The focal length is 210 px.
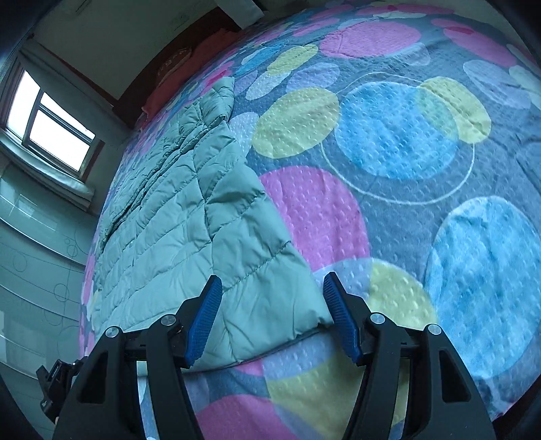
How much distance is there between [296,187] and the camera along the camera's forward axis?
15.6 cm

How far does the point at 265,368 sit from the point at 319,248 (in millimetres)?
83

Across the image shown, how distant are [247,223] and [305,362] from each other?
101 millimetres

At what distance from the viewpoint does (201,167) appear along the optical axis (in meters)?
0.22

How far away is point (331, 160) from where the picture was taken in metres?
0.15

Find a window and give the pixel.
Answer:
[51,128]

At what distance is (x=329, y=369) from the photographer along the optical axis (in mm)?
89

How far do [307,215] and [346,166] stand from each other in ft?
0.15

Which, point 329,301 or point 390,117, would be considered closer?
point 329,301

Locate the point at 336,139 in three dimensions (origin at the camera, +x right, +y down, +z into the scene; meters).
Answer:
(0.050, -0.071, 0.152)

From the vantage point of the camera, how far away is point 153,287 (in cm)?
16.3

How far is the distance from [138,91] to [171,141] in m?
1.63

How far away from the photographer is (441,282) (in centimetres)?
7.8

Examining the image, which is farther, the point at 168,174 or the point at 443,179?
the point at 168,174

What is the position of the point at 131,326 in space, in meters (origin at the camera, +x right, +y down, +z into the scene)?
(-0.148, 0.102, 0.159)

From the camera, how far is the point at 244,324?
11.7 cm

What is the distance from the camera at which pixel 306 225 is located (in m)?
0.14

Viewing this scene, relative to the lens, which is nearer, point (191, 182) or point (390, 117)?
point (390, 117)
